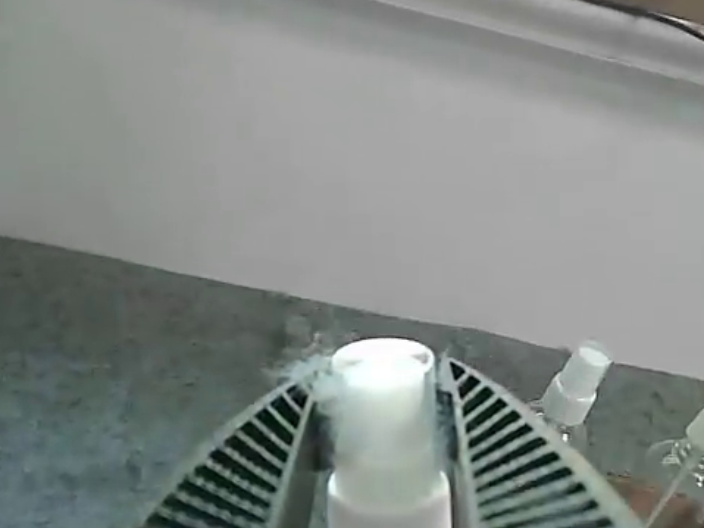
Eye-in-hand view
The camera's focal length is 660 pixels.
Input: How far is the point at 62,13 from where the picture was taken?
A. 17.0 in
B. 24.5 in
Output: A. 17.0 in
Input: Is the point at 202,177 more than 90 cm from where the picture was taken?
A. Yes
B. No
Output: B. No
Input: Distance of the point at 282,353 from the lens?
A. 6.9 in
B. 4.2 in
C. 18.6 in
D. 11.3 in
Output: C. 18.6 in
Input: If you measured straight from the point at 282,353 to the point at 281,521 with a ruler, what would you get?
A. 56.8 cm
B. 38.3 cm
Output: B. 38.3 cm
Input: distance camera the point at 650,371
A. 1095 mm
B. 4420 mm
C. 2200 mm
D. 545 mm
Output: D. 545 mm
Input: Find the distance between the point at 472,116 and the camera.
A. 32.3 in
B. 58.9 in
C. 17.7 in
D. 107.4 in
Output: C. 17.7 in
